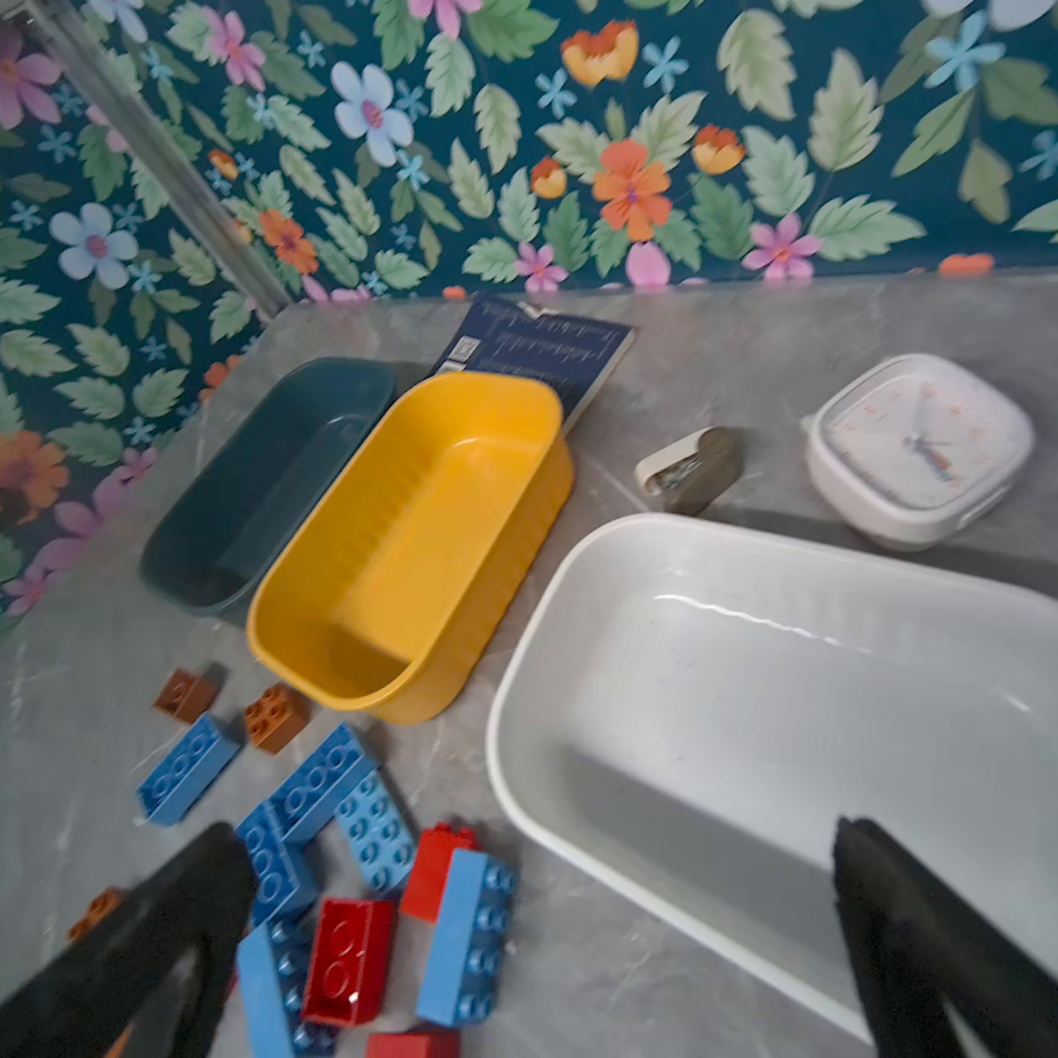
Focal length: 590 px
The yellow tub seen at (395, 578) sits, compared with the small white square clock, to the left in the photo.
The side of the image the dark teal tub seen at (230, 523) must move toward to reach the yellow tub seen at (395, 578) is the right.
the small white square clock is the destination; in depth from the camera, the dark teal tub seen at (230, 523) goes closer
